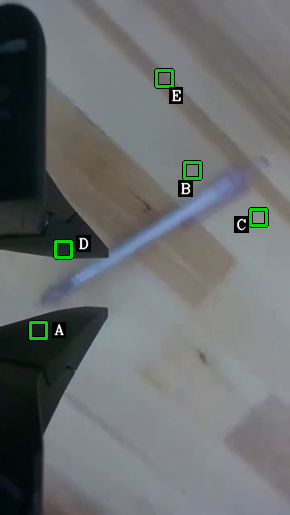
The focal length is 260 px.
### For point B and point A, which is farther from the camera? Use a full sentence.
Of point B and point A, the one with the larger depth is point B.

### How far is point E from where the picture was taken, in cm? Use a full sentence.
Along the camera's viewing axis, point E is 13.7 cm out.

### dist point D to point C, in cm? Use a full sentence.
Point D and point C sit about 11.6 cm from each other.

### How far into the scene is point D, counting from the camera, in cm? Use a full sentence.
In this image, the depth of point D is roughly 7.5 cm.

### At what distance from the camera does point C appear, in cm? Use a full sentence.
Seen from the camera, point C lies at a depth of 14.7 cm.

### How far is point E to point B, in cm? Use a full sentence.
Point E and point B sit about 5.0 cm from each other.

